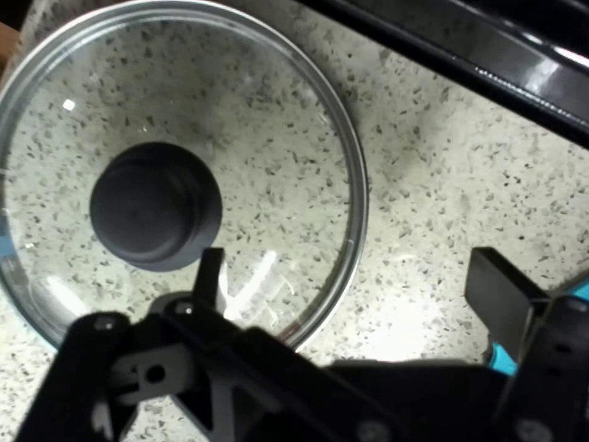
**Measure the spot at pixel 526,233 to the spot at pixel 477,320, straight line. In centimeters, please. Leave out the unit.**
5.0

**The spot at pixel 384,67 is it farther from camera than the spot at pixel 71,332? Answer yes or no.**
yes

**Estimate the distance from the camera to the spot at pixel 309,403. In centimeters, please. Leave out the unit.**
7.6

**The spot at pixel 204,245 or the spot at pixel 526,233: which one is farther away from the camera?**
spot at pixel 526,233

